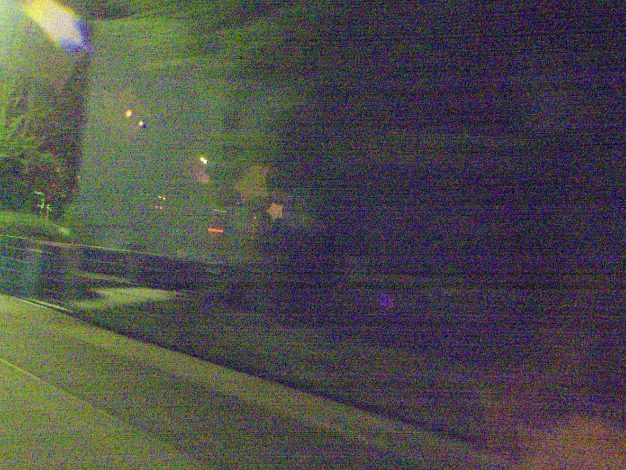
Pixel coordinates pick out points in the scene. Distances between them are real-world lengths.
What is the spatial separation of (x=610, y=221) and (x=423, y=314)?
6.67 metres

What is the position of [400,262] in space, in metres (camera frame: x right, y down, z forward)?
(2.25, 0.71, 12.08)

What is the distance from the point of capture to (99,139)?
45.6 ft

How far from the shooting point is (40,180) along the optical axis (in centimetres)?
1786

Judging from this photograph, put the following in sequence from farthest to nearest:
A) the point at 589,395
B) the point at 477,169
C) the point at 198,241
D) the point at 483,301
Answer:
the point at 198,241 → the point at 483,301 → the point at 477,169 → the point at 589,395

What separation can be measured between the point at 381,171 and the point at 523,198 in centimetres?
357

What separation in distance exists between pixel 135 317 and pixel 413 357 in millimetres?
4225

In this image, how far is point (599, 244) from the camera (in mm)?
5614

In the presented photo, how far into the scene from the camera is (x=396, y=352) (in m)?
6.92

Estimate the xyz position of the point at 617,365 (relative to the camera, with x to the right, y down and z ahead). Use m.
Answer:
(3.52, 1.45, 5.37)

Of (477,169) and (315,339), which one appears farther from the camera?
(477,169)

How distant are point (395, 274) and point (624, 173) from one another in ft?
16.4

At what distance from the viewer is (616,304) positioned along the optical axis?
5449 millimetres

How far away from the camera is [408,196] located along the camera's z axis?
12.2 metres

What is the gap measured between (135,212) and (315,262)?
724 centimetres

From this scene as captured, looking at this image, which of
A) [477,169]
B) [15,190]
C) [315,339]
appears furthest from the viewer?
[15,190]

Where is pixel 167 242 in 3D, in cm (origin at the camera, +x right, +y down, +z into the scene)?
(-413, 21, 1324)

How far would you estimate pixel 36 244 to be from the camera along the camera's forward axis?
8.16 m

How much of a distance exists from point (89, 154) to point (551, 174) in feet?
40.4

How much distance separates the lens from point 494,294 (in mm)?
9494

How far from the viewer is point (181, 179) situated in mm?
13342

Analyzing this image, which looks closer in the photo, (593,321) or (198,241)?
(593,321)

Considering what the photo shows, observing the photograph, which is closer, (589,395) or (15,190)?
(589,395)
